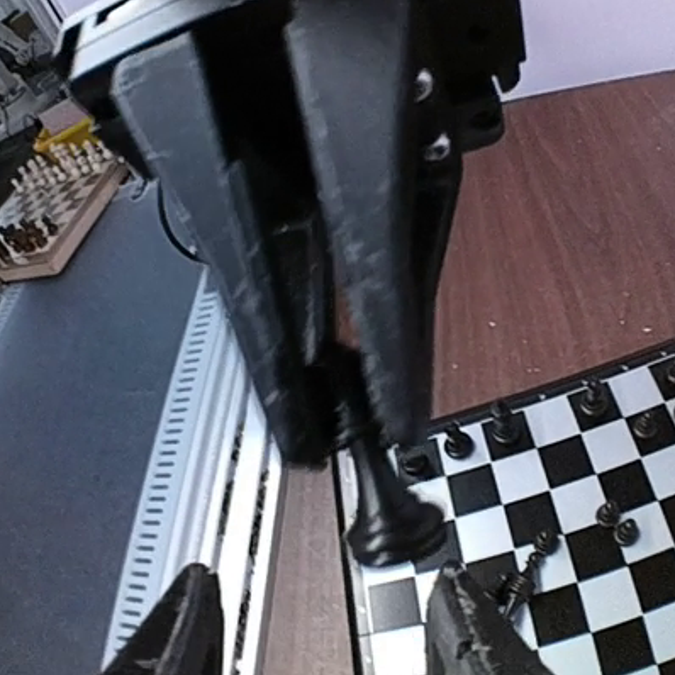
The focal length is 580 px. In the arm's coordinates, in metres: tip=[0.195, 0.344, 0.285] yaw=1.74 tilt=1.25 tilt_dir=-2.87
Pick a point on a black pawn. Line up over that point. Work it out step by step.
Black pawn: at (458, 441)
Spot straight below the gripper: below the image
Error right in the image ~ 0.018 m
Error up in the image ~ 0.163 m
Image right, in the arm's axes = (cos(yaw), sin(yaw)) = (cos(1.74), sin(1.74)) = (-0.168, 0.986)
Image up, in the arm's axes = (-sin(yaw), cos(yaw)) = (-0.986, -0.168)
Move = error right * image right + error up * image up = 0.018 * (-0.168, 0.986) + 0.163 * (-0.986, -0.168) = (-0.164, -0.010) m
Goal = tip + move = (0.195, 0.344) + (-0.164, -0.010) = (0.031, 0.334) m
Length of the move = sqrt((-0.164)**2 + (-0.010)**2) = 0.164 m
Lined up already (within 0.02 m)? 0.164 >= 0.02, so no
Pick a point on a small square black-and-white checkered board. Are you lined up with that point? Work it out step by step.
Small square black-and-white checkered board: at (616, 619)
Spot straight below the gripper: below the image
Error right in the image ~ 0.092 m
Error up in the image ~ 0.026 m
Image right, in the arm's axes = (cos(yaw), sin(yaw)) = (cos(1.74), sin(1.74)) = (-0.168, 0.986)
Image up, in the arm's axes = (-sin(yaw), cos(yaw)) = (-0.986, -0.168)
Move = error right * image right + error up * image up = 0.092 * (-0.168, 0.986) + 0.026 * (-0.986, -0.168) = (-0.041, 0.086) m
Goal = tip + move = (0.195, 0.344) + (-0.041, 0.086) = (0.154, 0.430) m
Length of the move = sqrt((-0.041)**2 + 0.086**2) = 0.095 m
Lined up (within 0.02 m)? 0.095 >= 0.02, so no
